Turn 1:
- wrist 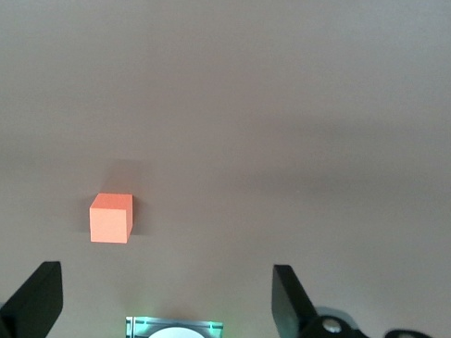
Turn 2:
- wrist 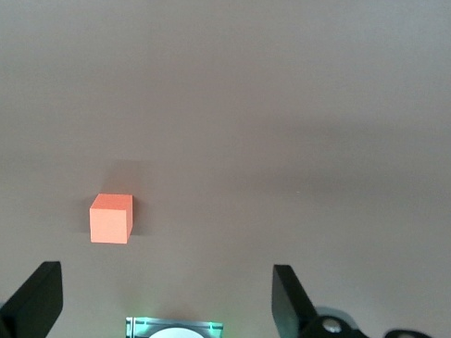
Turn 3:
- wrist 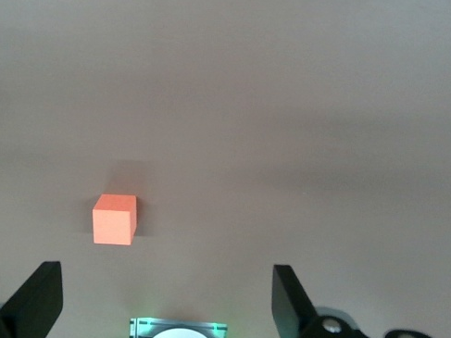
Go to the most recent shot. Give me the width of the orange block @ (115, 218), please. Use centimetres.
7.4 cm
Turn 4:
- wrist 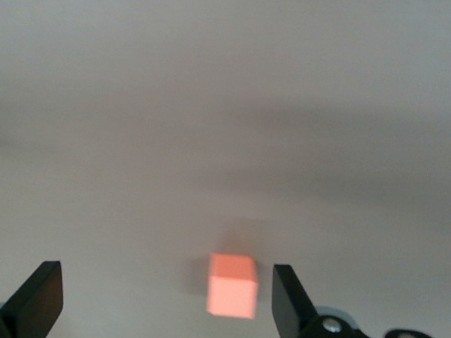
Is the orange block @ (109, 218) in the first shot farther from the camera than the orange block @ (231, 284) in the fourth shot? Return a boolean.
true
